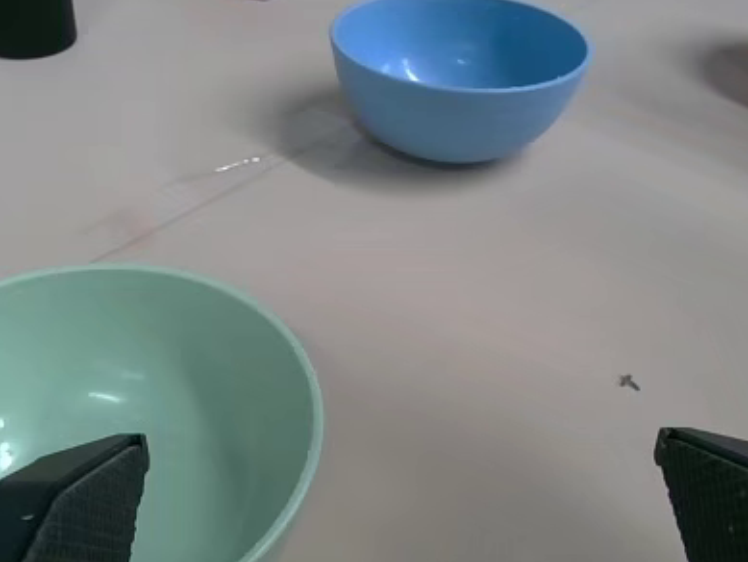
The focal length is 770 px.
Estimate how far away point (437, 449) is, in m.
0.273
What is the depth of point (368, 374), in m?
0.300
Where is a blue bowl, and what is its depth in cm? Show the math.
Position in the image: (498, 95)
Opposite edges: (339, 76), (581, 76)
Size in the image = 581 - 339 = 242 px
True size ≈ 11.9 cm
Distance from the camera = focal length × true size / size in the image = 770 × 11.9 / 242 = 37.9 cm
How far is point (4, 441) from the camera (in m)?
0.253
